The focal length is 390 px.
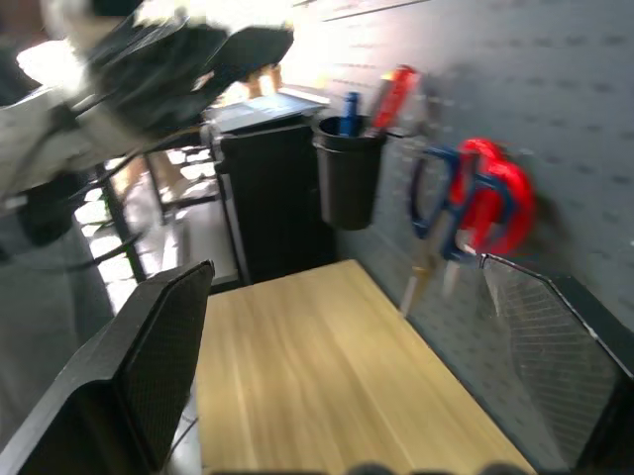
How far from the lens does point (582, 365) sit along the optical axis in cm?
6.7

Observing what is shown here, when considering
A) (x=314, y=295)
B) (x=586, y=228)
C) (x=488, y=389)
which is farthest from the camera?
(x=314, y=295)

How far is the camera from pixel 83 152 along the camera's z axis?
0.25 metres

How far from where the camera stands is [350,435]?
397 mm

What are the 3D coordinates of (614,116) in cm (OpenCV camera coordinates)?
(16.8, -6.7, 21.4)

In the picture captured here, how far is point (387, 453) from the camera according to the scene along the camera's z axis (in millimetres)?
375

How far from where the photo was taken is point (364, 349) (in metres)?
0.50

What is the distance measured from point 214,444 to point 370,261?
362mm

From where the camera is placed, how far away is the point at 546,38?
247mm

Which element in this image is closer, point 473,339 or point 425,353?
point 473,339

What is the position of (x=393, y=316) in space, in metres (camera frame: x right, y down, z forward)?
(0.116, 0.113, 0.554)

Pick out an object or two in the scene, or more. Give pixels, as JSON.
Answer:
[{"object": "black cup", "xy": [348, 168]}]

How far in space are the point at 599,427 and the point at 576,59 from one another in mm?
242

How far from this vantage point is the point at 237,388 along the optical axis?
18.51 inches

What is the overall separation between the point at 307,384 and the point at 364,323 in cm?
12.8

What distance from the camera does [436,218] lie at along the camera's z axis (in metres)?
0.31

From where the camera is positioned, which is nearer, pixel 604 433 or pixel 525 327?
pixel 604 433

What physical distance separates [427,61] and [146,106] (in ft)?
0.90
